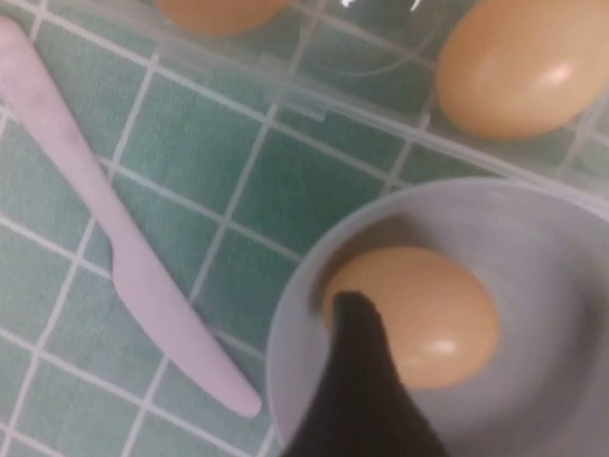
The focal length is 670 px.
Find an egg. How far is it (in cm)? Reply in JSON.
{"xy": [441, 315], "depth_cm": 20.3}
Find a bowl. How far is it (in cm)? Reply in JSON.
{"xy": [553, 270], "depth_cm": 22.5}
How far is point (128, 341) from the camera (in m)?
0.26
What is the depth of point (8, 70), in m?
0.26
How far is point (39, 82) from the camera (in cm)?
25.4
